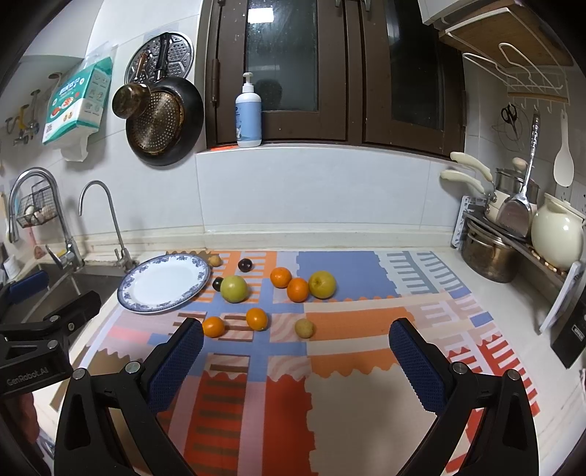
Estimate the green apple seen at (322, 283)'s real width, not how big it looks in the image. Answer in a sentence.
Edge to edge, the green apple seen at (322, 283) spans 5 centimetres.

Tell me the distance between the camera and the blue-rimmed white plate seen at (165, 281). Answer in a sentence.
The camera sees the blue-rimmed white plate seen at (165, 281) at a depth of 42 centimetres.

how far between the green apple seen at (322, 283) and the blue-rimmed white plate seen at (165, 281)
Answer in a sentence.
Going straight from the green apple seen at (322, 283) to the blue-rimmed white plate seen at (165, 281) covers 32 centimetres.

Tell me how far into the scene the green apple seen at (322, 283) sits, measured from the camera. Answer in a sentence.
By my estimate, the green apple seen at (322, 283) is 37 centimetres from the camera.

